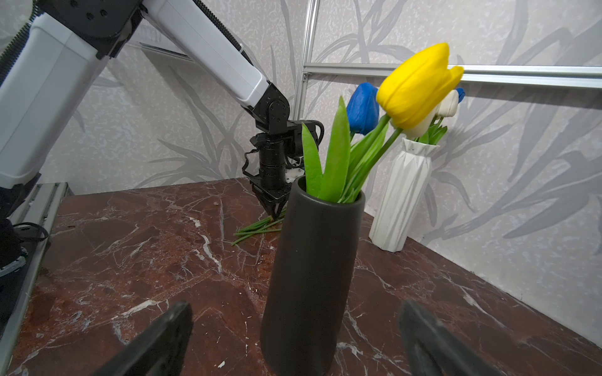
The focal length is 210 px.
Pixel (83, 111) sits 0.529 m from the camera.
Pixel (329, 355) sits 0.245 m from the camera.
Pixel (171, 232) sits 0.447 m from the camera.
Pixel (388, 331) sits 0.322 m from the camera.
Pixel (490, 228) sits 0.483 m from the camera.
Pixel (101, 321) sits 0.271 m from the camera.
